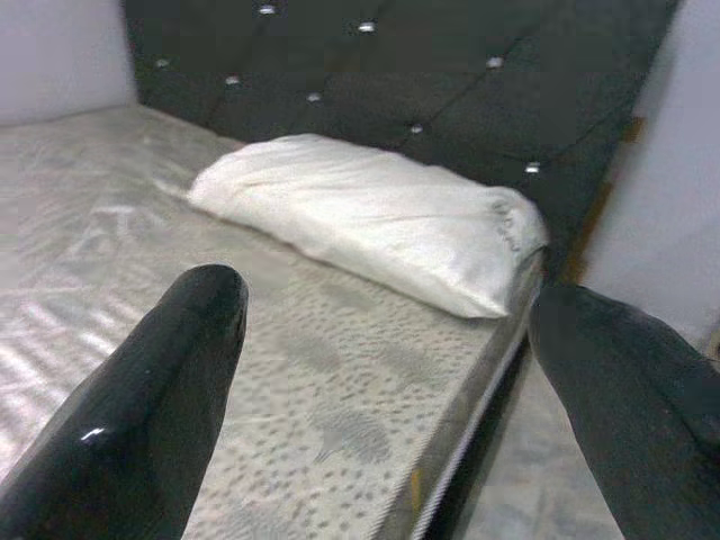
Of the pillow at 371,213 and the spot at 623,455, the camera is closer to the spot at 623,455.
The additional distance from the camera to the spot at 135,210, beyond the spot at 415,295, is 7 inches.
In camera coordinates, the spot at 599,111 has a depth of 34 inches.
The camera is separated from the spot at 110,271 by 30 inches.
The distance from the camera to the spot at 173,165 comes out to 46 inches.
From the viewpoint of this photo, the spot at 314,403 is 23 inches away.
